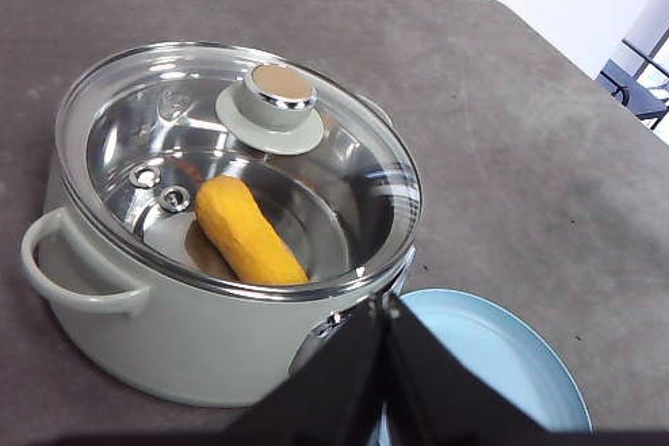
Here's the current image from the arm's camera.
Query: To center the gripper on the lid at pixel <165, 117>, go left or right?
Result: Left.
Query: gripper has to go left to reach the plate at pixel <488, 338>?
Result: No.
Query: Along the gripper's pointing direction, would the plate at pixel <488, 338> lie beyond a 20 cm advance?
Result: Yes.
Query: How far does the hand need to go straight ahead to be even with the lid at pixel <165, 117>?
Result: ~322 mm.
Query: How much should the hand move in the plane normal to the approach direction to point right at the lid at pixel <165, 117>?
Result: 157 mm to the left and 36 mm down.
